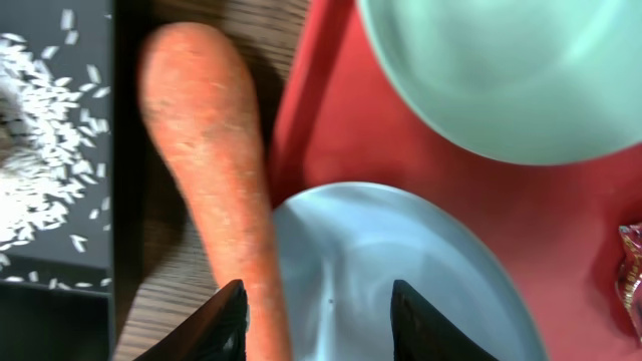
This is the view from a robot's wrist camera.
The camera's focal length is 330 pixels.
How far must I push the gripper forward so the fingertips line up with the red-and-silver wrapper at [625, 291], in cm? roughly 6.1 cm
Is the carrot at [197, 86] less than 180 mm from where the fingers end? yep
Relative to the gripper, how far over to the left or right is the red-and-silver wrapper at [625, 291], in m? 0.166 m to the right
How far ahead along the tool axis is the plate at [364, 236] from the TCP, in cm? roughly 4.9 cm
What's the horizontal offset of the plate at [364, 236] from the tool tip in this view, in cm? 2.0 cm to the right
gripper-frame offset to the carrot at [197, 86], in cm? 3.9 cm to the left, then 5.3 cm up, then 3.7 cm forward
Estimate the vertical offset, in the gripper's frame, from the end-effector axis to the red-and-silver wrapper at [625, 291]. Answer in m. 0.059 m down
